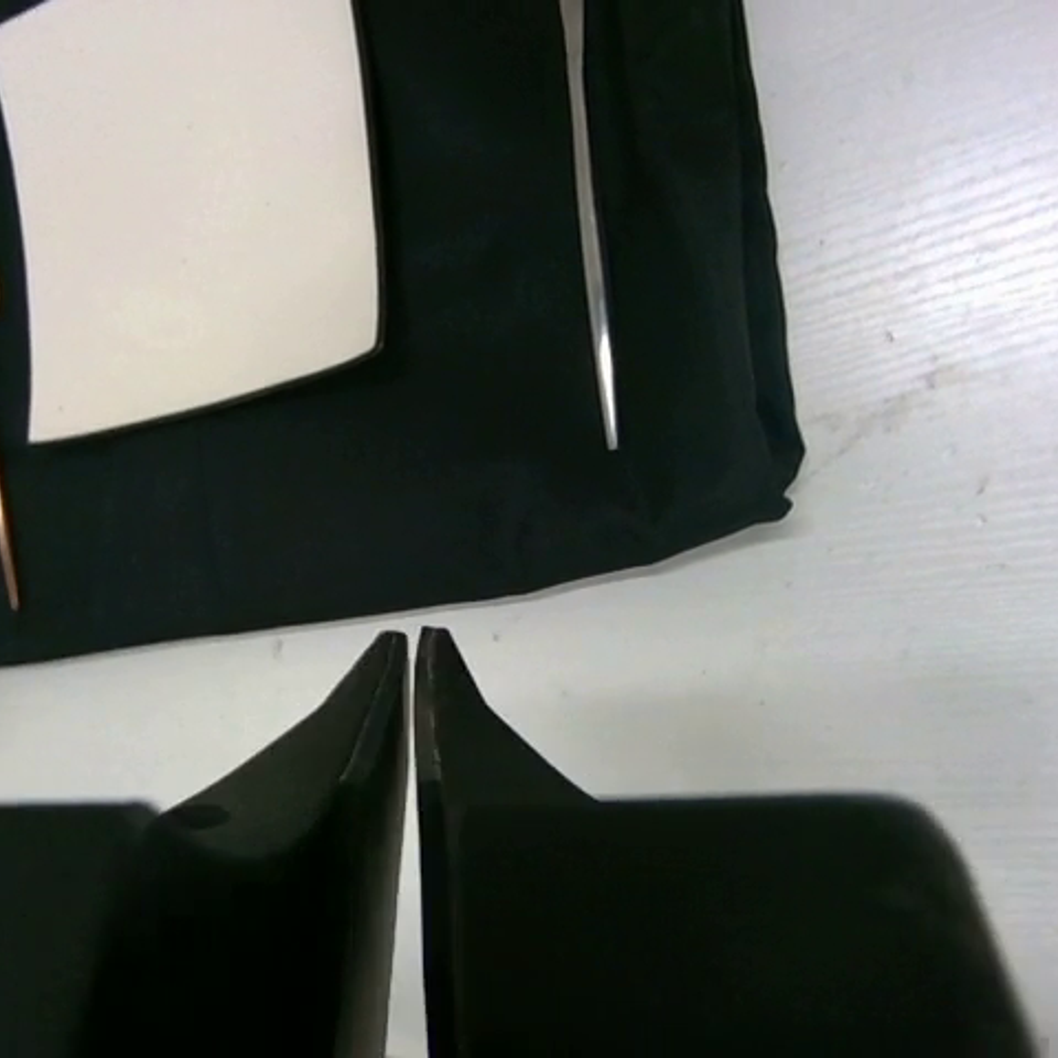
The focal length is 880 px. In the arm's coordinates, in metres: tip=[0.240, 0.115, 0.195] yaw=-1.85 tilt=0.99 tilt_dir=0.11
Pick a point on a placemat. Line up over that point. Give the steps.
Placemat: pixel (397, 483)
Where the gripper would land: (688, 592)
Offset right in the image ≈ -0.106 m
Offset up in the image ≈ 0.042 m
Image right, in the arm's axes = (cos(yaw), sin(yaw)) = (cos(-1.85), sin(-1.85)) = (-0.276, -0.961)
Image up, in the arm's axes = (-sin(yaw), cos(yaw)) = (0.961, -0.276)
Move = offset right * image right + offset up * image up = -0.106 * (-0.276, -0.961) + 0.042 * (0.961, -0.276) = (0.070, 0.090) m
Target = tip + move = (0.240, 0.115) + (0.070, 0.090) = (0.310, 0.205) m
Distance to move = sqrt(0.070^2 + 0.090^2) = 0.114 m
Lined up before moving (within 0.02 m)? 0.114 >= 0.02, so no
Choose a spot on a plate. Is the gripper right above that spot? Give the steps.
Plate: pixel (188, 212)
Where the gripper would land: (688, 592)
Offset right in the image ≈ -0.204 m
Offset up in the image ≈ 0.163 m
Image right, in the arm's axes = (cos(yaw), sin(yaw)) = (cos(-1.85), sin(-1.85)) = (-0.276, -0.961)
Image up, in the arm's axes = (-sin(yaw), cos(yaw)) = (0.961, -0.276)
Move = offset right * image right + offset up * image up = -0.204 * (-0.276, -0.961) + 0.163 * (0.961, -0.276) = (0.213, 0.151) m
Target = tip + move = (0.240, 0.115) + (0.213, 0.151) = (0.453, 0.266) m
Distance to move = sqrt(0.213^2 + 0.151^2) = 0.261 m
Lined up (within 0.02 m)? 0.261 >= 0.02, so no
